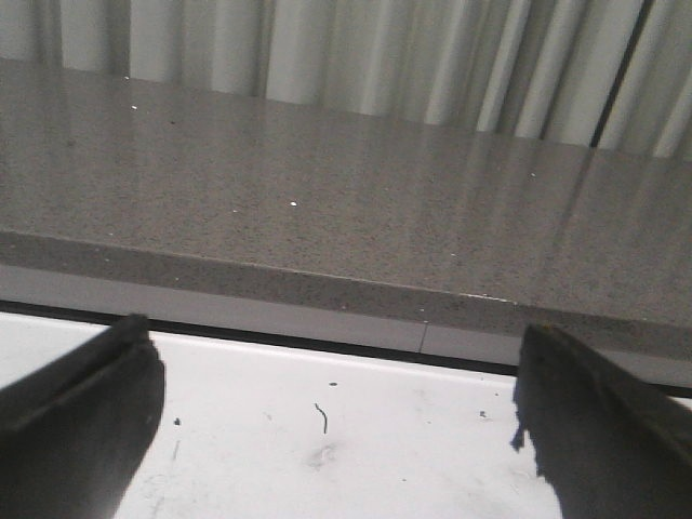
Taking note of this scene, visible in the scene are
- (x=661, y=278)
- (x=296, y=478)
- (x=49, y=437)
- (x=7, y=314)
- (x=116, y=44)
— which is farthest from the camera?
(x=116, y=44)

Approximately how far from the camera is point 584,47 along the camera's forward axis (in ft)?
3.402

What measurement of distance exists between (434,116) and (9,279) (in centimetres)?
80.9

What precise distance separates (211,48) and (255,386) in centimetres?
77.7

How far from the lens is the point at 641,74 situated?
1.036 m

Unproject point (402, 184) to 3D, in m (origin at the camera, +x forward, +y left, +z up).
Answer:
(0.759, -0.080, 0.073)

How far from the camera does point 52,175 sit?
62.5 cm

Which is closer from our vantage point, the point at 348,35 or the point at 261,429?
the point at 261,429

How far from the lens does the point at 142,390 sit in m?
0.092

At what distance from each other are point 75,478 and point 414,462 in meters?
0.420

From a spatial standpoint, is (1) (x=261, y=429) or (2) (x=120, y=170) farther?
(2) (x=120, y=170)

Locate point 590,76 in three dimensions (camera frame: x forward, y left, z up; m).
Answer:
(1.043, -0.476, 0.311)

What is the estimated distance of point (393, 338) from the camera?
55.3 centimetres

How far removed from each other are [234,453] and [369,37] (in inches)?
32.51

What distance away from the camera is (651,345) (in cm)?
53.5

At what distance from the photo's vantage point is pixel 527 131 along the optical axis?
43.26 inches

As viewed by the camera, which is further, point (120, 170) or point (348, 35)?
point (348, 35)

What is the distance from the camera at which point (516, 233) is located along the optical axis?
66.6 cm

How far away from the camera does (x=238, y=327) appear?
555 millimetres

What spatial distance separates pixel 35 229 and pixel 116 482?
1.661 feet

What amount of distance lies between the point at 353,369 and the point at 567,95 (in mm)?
809

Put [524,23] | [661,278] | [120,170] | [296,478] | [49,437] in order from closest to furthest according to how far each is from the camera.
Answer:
[49,437] < [296,478] < [661,278] < [120,170] < [524,23]

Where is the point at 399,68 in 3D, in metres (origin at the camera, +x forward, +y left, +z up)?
(1.075, -0.106, 0.337)
